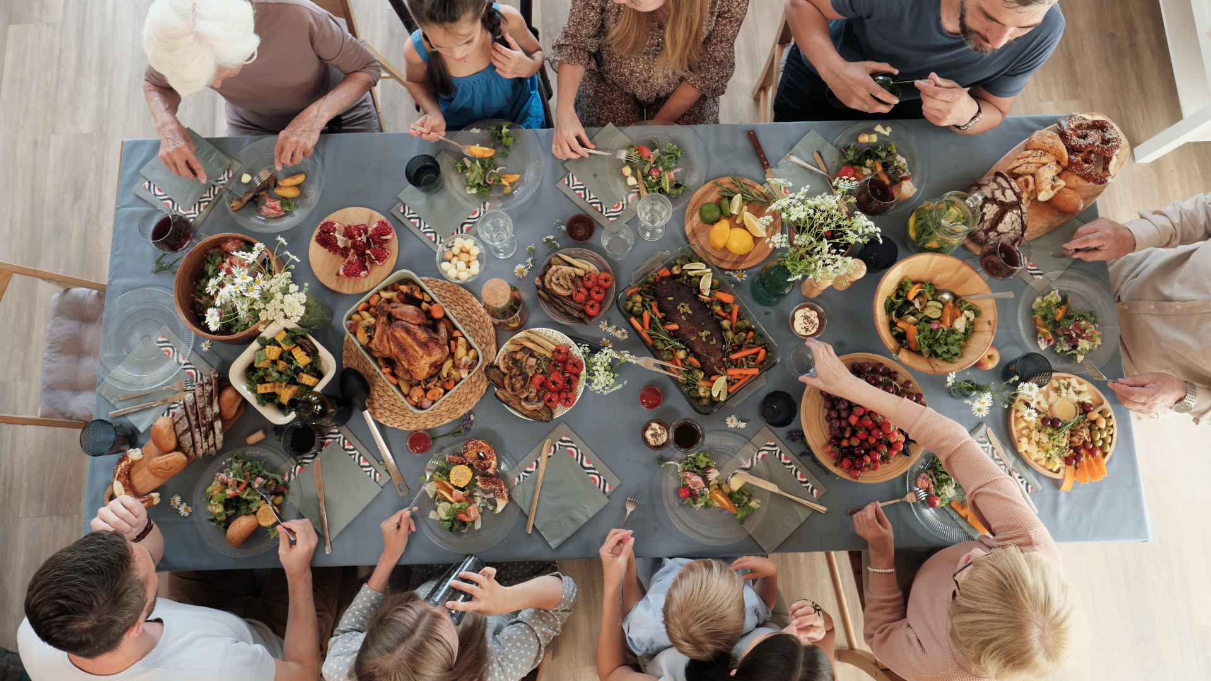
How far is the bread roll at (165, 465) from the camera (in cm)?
203.9
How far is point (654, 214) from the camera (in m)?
2.297
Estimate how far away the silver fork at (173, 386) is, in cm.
219.3
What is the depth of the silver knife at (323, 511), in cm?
212.3
